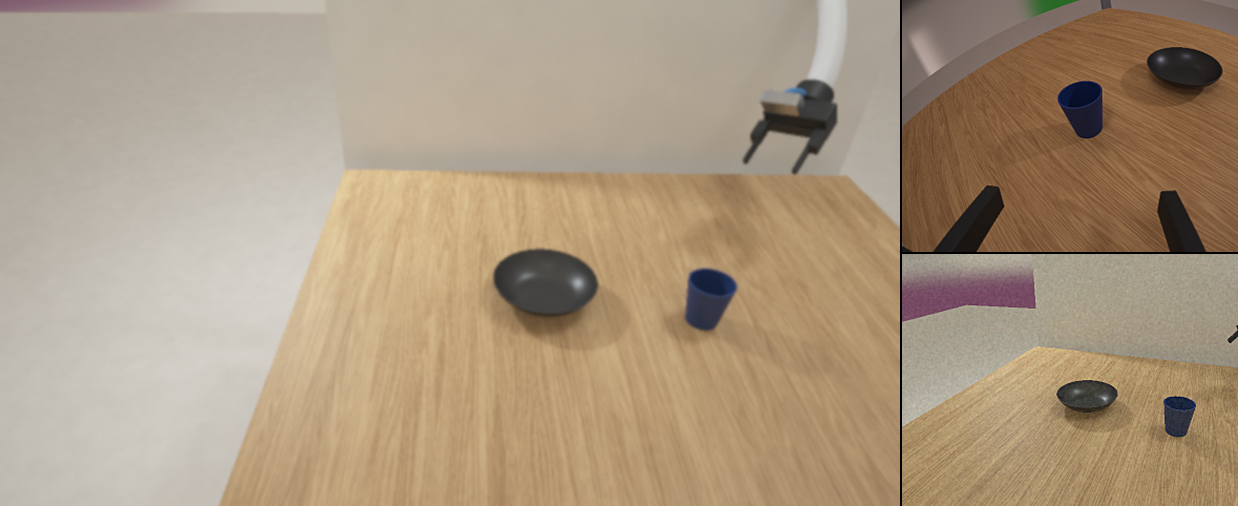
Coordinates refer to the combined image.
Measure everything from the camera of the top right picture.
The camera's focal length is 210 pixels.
Compare the cup at (1087, 115) with the bowl at (1184, 68): which one is closer to the camera? Answer in JSON.

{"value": "cup"}

How far away does point (1152, 177) sit from the point where this was shot (cm)? Answer in JSON.

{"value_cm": 27.8}

How far off is point (1177, 138) from point (1216, 75) (cm)? Answer in JSON.

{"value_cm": 20.6}

From point (1035, 100), how far is the bowl at (1184, 68) (cm)? Answer in JSON.

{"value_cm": 38.2}

How far is point (1035, 100) from me, looking through this camera (cm)? Answer in JSON.

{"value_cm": 49.7}

Estimate the distance between the camera and point (1052, 68). Measure in cm. Answer in JSON.

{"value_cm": 59.8}

